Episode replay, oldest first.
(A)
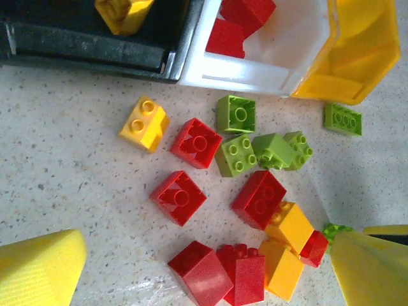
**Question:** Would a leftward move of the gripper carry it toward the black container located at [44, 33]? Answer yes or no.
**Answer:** Yes.

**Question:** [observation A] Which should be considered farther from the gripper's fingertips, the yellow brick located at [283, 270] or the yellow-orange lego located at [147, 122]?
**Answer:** The yellow brick.

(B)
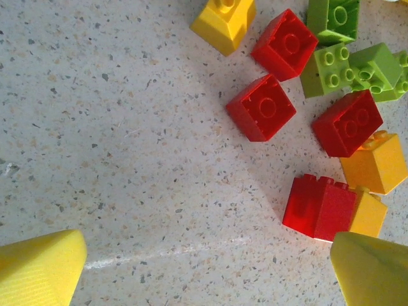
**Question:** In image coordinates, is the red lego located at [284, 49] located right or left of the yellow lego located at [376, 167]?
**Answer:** Left.

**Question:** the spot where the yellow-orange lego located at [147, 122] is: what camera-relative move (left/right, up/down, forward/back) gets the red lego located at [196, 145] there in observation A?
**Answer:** Left by 3.4 centimeters, up by 1.5 centimeters, back by 2.9 centimeters.

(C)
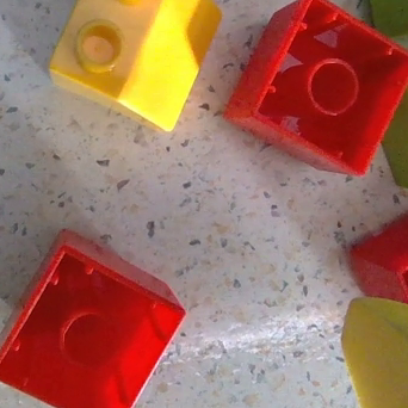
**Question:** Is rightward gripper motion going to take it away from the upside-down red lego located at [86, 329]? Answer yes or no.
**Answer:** Yes.

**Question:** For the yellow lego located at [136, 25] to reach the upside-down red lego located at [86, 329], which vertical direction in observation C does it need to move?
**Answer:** Down.

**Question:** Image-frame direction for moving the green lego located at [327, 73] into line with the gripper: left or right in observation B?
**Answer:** Left.

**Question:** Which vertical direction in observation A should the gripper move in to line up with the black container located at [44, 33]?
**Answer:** Up.

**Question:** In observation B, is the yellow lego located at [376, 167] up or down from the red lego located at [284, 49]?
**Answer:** Down.

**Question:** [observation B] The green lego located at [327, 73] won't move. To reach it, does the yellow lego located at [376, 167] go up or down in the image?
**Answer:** Up.

